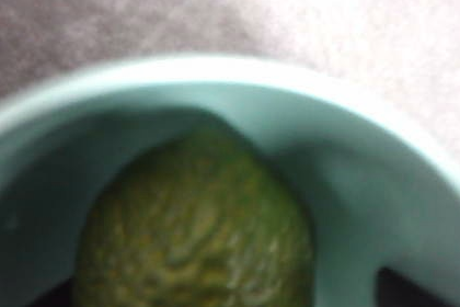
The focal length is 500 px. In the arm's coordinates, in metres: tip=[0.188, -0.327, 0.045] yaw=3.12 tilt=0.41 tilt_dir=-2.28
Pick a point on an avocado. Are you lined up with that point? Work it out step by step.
Avocado: at (191, 300)
Where the gripper would land: (238, 284)
Offset right in the image ≈ -0.018 m
Offset up in the image ≈ 0.008 m (measured parallel to the ground, though from here the point appears below the landing spot)
Image right, in the arm's axes = (cos(yaw), sin(yaw)) = (cos(3.12), sin(3.12)) = (-1.000, 0.022)
Image up, in the arm's axes = (-sin(yaw), cos(yaw)) = (-0.022, -1.000)
Move = offset right × image right + offset up × image up = -0.018 × (-1.000, 0.022) + 0.008 × (-0.022, -1.000) = (0.018, -0.008) m
Goal = tip + move = (0.188, -0.327) + (0.018, -0.008) = (0.206, -0.335) m
Distance to move = √(0.018² + (-0.008)²) = 0.01970 m
Lined up (within 0.02 m)? 0.01970 < 0.02, so yes
